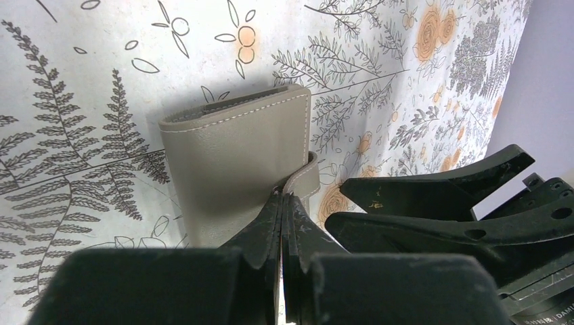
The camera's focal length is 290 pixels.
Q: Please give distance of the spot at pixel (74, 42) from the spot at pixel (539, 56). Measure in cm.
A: 65.0
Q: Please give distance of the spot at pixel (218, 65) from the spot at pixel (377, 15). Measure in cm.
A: 12.8
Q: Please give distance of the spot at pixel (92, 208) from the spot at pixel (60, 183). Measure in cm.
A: 1.5
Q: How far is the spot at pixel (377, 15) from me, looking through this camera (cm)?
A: 19.7
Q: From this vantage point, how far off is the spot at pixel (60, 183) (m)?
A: 0.101
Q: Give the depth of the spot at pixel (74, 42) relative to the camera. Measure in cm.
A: 9.2
